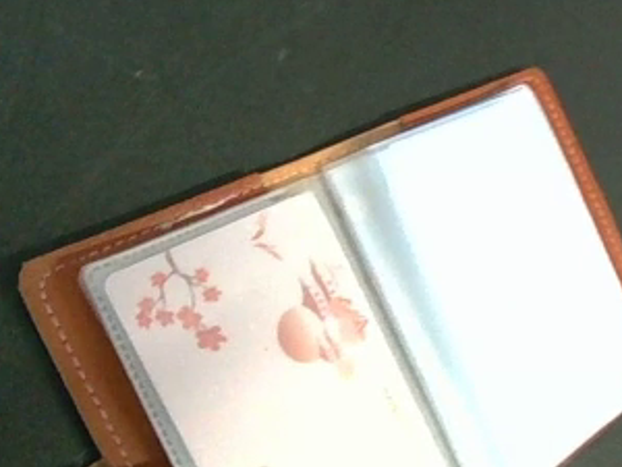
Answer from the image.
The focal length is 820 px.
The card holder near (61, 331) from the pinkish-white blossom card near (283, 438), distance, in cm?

about 5.0 centimeters

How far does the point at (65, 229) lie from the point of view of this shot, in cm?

about 17.6 centimeters

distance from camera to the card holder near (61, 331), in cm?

about 16.6 centimeters

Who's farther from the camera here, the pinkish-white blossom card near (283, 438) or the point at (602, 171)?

the point at (602, 171)

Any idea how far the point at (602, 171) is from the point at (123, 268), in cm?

about 15.3 centimeters

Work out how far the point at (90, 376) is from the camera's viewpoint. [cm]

about 16.5 centimeters

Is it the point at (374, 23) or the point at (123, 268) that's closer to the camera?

the point at (123, 268)

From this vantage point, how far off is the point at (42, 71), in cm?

about 18.1 centimeters

